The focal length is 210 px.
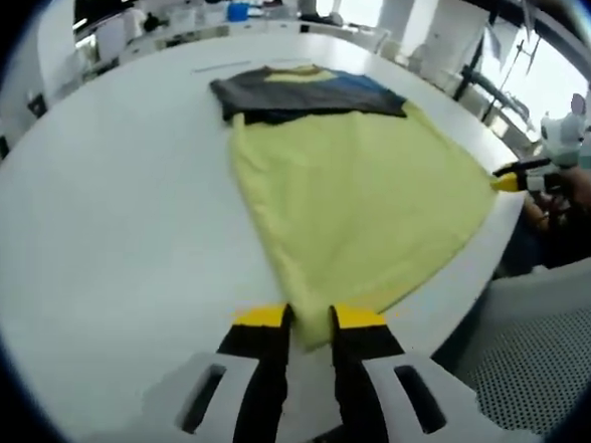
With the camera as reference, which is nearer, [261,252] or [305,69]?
[261,252]

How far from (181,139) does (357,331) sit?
0.24m

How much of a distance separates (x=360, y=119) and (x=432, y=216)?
0.17m

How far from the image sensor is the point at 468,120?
0.39 metres

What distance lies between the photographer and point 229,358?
0.07 metres

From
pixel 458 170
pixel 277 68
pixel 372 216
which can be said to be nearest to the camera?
pixel 372 216

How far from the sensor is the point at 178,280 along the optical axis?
12.2cm

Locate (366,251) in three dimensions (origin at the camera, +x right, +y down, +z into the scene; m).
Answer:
(0.051, 0.022, 0.147)

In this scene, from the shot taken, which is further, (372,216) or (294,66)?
(294,66)

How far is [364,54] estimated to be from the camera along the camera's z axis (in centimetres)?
60.1

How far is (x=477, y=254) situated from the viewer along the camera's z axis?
0.501ft

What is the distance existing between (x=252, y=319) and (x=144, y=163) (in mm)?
194

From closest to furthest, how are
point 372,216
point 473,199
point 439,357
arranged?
point 439,357 < point 372,216 < point 473,199

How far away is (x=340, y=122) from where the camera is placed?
0.24 metres

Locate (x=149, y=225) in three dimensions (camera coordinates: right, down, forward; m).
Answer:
(-0.116, 0.004, 0.140)

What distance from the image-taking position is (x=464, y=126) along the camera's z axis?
348 millimetres

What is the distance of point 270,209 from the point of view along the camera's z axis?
0.16 meters

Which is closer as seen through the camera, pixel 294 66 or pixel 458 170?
pixel 458 170

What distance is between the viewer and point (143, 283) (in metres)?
0.12

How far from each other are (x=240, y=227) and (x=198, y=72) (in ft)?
1.32

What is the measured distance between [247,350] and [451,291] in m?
0.16

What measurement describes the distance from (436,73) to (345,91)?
4.61 metres

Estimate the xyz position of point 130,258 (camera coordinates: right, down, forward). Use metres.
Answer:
(-0.125, 0.029, 0.123)
